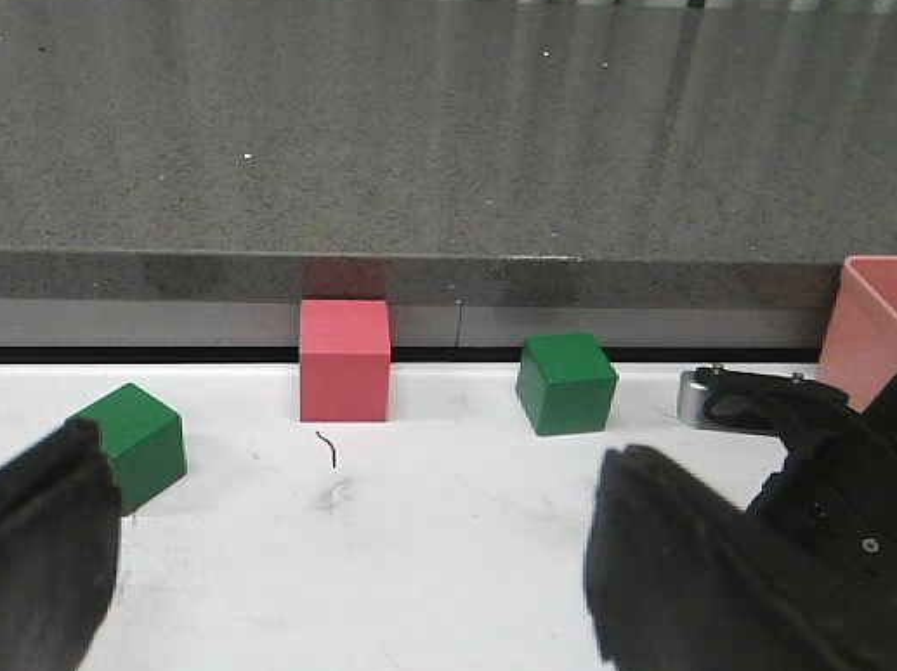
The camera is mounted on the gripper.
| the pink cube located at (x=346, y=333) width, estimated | 5.7cm. |
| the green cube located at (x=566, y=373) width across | 7.1cm. |
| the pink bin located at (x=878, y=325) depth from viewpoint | 54.6cm. |
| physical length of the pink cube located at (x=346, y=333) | 8.1cm. |
